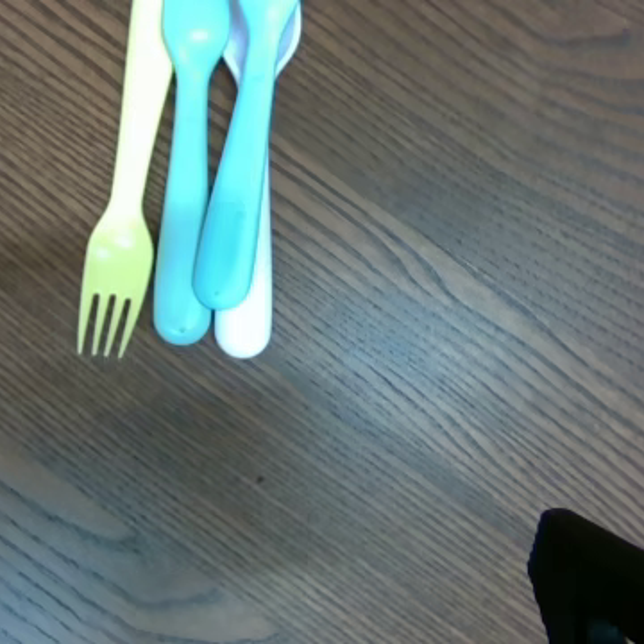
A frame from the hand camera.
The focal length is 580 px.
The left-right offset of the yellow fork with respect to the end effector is 5 cm to the left.
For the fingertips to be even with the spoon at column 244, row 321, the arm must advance 13 cm.
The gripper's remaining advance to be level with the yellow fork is 14 cm.
